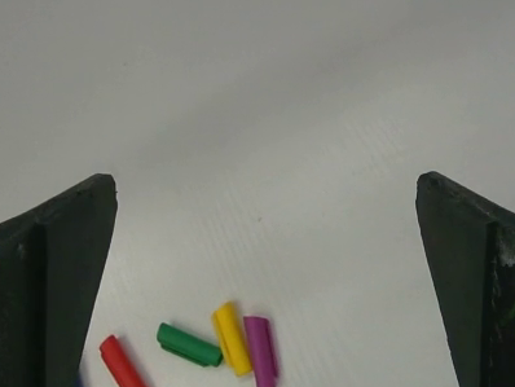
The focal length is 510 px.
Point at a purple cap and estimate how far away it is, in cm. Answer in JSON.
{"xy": [258, 330], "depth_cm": 29.5}
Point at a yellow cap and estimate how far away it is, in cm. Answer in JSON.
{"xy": [227, 324], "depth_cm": 30.0}
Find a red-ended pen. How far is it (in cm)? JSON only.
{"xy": [114, 357], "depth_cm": 30.4}
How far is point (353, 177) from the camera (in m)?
0.32
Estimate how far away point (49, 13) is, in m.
0.42
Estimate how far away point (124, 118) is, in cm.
37.3
